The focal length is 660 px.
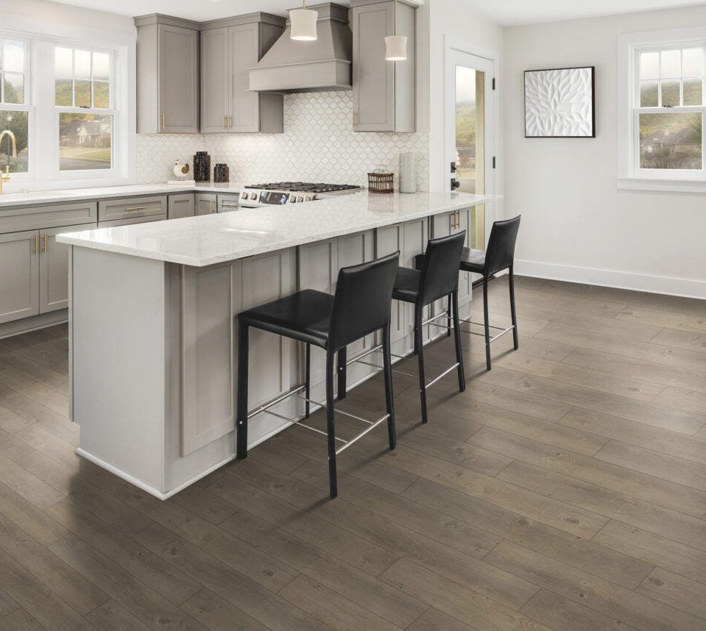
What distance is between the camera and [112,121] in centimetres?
593

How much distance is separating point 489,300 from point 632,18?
269 centimetres

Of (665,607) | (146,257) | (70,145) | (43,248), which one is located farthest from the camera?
(70,145)

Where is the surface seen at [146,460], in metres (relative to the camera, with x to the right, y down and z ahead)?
(-0.81, 0.57, 2.59)

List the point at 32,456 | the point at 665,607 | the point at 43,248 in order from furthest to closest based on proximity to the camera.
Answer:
the point at 43,248 > the point at 32,456 > the point at 665,607

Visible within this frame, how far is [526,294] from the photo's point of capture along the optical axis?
230 inches

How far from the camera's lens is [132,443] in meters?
2.63

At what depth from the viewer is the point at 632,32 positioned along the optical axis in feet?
18.5

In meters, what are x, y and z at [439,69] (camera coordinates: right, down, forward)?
(0.69, -1.96, 5.25)

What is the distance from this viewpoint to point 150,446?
2.56 m

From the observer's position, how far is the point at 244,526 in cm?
235

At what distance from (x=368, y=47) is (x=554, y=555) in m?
4.09

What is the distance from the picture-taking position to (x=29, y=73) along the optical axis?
5.19 metres

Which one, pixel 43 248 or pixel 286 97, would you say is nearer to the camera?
pixel 43 248

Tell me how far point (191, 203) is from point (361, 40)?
6.81 feet

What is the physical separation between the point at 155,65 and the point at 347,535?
16.0 ft

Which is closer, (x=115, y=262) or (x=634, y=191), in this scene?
(x=115, y=262)

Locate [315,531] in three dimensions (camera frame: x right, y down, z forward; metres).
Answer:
(-0.13, 0.76, 2.33)

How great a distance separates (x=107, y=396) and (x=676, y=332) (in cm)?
387

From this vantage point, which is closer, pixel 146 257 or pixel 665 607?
pixel 665 607

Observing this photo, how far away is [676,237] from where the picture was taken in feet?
18.9

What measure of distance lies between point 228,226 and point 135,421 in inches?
38.9

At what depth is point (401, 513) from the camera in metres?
2.44
